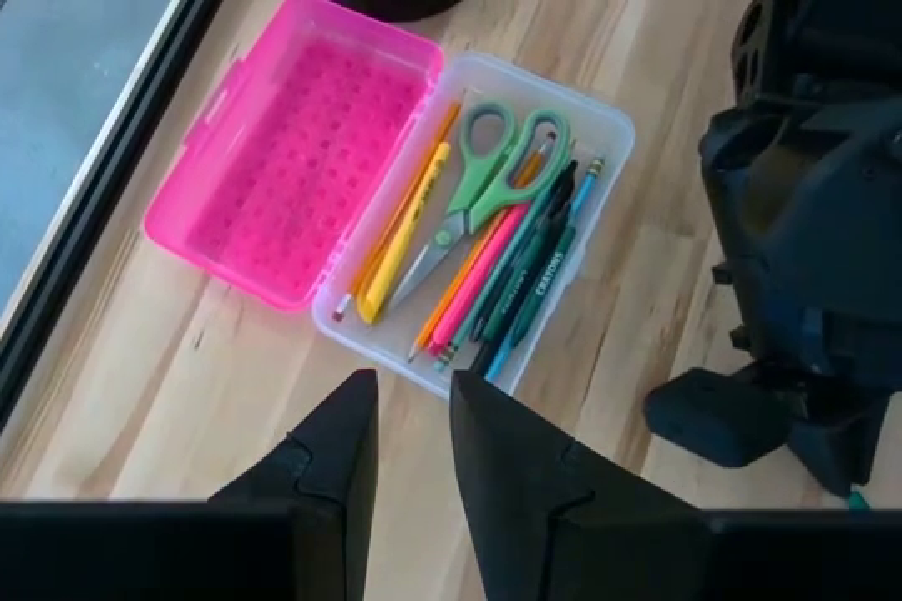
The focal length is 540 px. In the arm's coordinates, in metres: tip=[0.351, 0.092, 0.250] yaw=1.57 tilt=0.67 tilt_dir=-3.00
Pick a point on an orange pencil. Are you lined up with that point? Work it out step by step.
Orange pencil: at (369, 266)
Spot straight below the gripper: (434, 454)
Error right in the image ≈ -0.038 m
Error up in the image ≈ 0.123 m
Image right, in the arm's axes = (cos(yaw), sin(yaw)) = (cos(1.57), sin(1.57)) = (0.001, 1.000)
Image up, in the arm's axes = (-sin(yaw), cos(yaw)) = (-1.000, 0.001)
Move = error right × image right + error up × image up = -0.038 × (0.001, 1.000) + 0.123 × (-1.000, 0.001) = (-0.123, -0.038) m
Goal = tip + move = (0.351, 0.092) + (-0.123, -0.038) = (0.228, 0.054) m
Distance to move = √((-0.123)² + (-0.038)²) = 0.129 m
Lined up (within 0.02 m)? 0.129 ≥ 0.02, so no
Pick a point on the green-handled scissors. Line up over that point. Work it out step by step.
Green-handled scissors: at (485, 194)
Spot straight below the gripper: (434, 454)
Error right in the image ≈ 0.041 m
Error up in the image ≈ 0.167 m
Image right, in the arm's axes = (cos(yaw), sin(yaw)) = (cos(1.57), sin(1.57)) = (0.001, 1.000)
Image up, in the arm's axes = (-sin(yaw), cos(yaw)) = (-1.000, 0.001)
Move = error right × image right + error up × image up = 0.041 × (0.001, 1.000) + 0.167 × (-1.000, 0.001) = (-0.167, 0.041) m
Goal = tip + move = (0.351, 0.092) + (-0.167, 0.041) = (0.184, 0.133) m
Distance to move = √((-0.167)² + 0.041²) = 0.172 m
Lined up before moving (within 0.02 m)? 0.172 ≥ 0.02, so no
